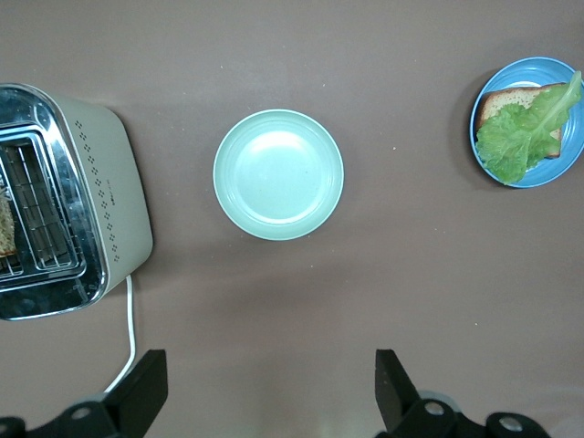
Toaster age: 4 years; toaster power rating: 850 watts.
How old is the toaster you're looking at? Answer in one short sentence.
The toaster is 4 years old.
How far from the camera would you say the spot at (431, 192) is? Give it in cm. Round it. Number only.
58
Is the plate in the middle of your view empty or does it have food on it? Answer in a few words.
It is empty.
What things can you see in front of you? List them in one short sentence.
I can see a toaster with bread in it, a pale green plate, and a blue plate holding bread and lettuce.
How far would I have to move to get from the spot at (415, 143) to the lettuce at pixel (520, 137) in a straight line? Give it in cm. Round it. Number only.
15
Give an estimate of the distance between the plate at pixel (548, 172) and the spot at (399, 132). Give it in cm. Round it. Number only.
25
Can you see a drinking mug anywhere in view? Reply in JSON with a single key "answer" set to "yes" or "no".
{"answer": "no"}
